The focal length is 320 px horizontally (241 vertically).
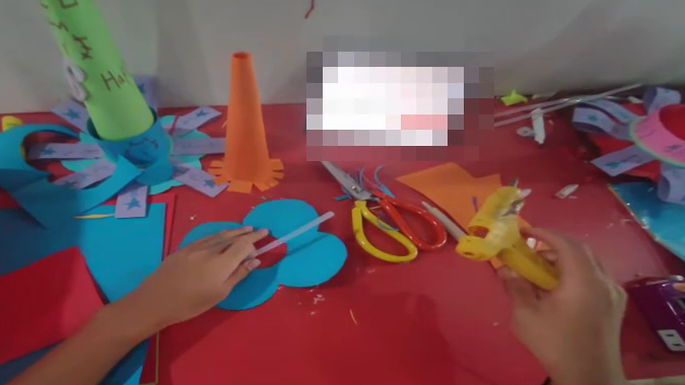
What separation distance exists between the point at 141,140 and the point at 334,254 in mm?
299

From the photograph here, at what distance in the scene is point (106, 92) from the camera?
1.092ft

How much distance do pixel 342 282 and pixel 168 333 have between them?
8.02 inches

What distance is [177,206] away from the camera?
1.259 ft

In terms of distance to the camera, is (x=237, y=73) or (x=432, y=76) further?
(x=432, y=76)

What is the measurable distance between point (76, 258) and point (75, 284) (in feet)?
0.14

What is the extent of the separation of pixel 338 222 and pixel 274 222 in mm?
83

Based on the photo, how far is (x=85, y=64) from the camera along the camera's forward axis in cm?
30.9

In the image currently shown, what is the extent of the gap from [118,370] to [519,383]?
399 millimetres

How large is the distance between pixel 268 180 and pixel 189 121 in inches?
7.21

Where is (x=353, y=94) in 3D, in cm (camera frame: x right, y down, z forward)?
(0.9, -23.0, 71.2)

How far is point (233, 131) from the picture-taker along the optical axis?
1.174 ft

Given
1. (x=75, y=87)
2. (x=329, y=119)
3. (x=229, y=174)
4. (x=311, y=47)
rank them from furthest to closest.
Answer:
(x=329, y=119)
(x=311, y=47)
(x=229, y=174)
(x=75, y=87)

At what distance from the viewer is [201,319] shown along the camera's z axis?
0.28 meters

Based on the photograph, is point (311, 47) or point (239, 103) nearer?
point (239, 103)

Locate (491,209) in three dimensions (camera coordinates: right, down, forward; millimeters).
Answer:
(130, 25, 339)

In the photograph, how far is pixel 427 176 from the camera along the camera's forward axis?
0.51m

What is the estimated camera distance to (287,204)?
1.300ft

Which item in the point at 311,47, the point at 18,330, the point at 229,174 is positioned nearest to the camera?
the point at 18,330

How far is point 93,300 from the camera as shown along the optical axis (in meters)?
0.27

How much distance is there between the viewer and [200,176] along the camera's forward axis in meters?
0.42

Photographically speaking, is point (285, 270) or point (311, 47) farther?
point (311, 47)

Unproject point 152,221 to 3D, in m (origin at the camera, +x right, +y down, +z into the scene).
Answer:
(-0.228, 0.039, 0.356)
